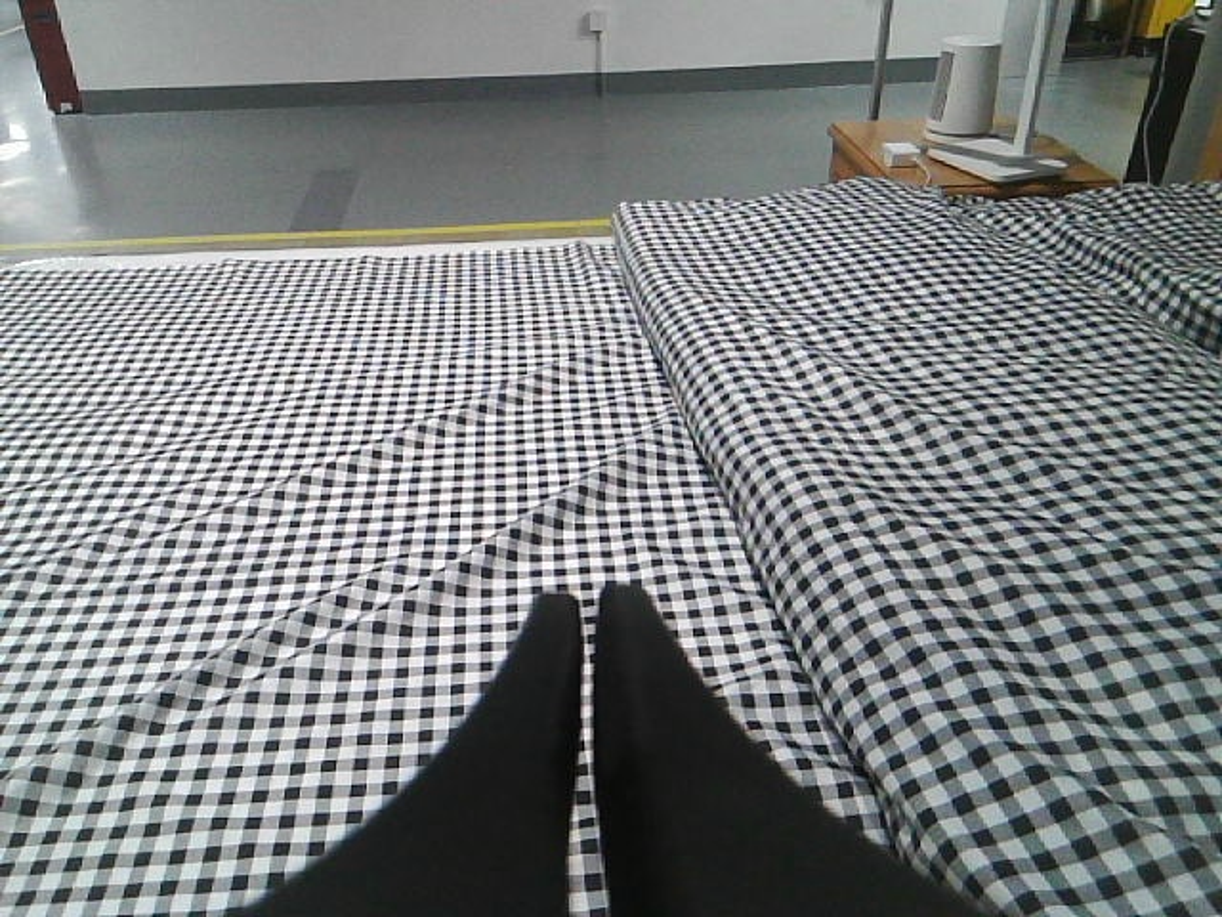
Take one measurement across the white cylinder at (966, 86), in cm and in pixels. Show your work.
Real span ≈ 11.5 cm
Opposite edges: (936, 82), (995, 90)
Span in the image = √((995 − 936)² + (90 − 82)²) = 60 px
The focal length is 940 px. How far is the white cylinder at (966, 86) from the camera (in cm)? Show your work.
Depth = focal length × real span ÷ span in the image = 940 × 11.5 ÷ 60 = 180.2 cm
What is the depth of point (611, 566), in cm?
81.7
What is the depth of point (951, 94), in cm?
191.1
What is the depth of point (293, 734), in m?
0.665
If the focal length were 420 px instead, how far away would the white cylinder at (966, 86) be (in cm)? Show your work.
Depth = focal length × real span ÷ span in the image = 420 × 11.5 ÷ 60 = 80.5 cm
